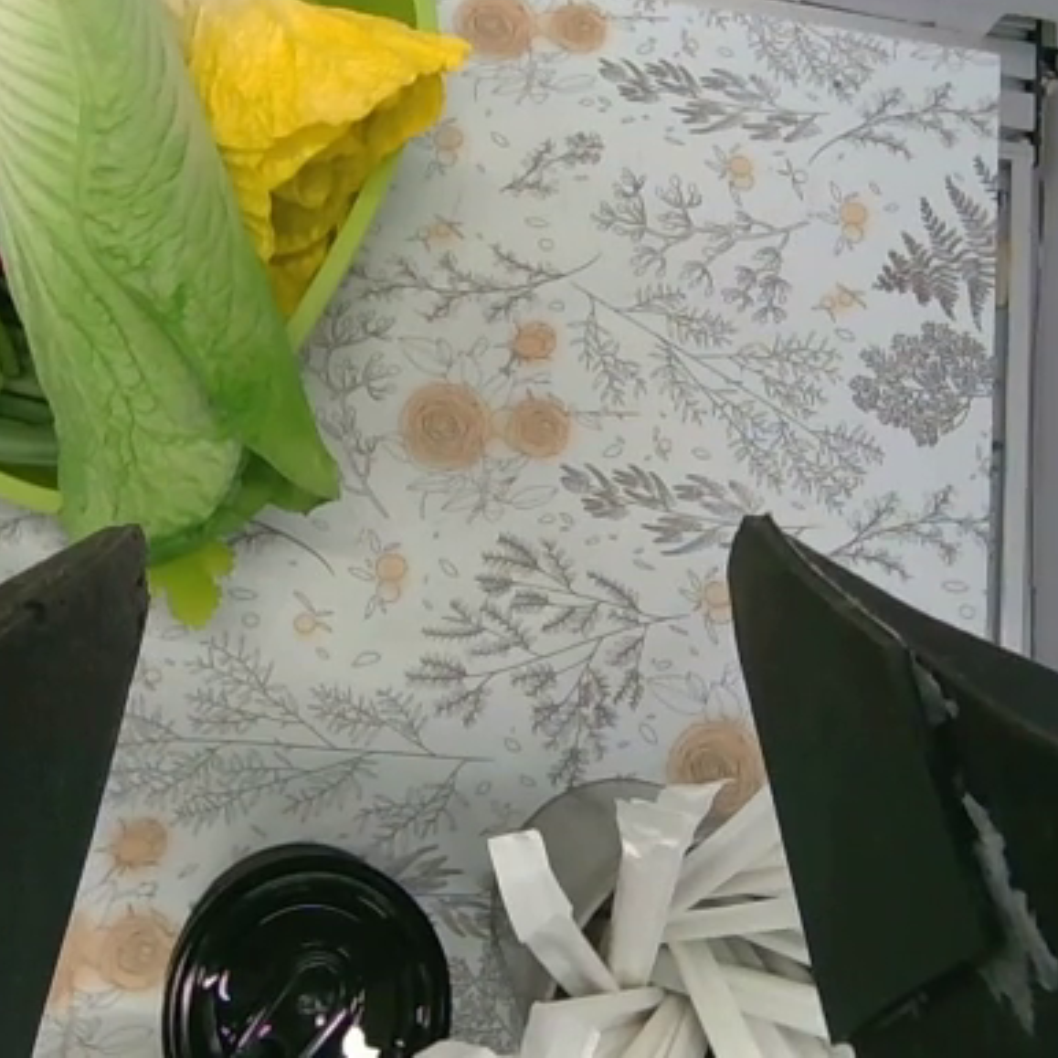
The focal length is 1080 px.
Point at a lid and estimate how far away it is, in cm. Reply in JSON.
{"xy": [302, 955], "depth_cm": 35.1}
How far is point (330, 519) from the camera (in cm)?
46.0
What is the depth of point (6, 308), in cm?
42.9
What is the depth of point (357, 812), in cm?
43.1
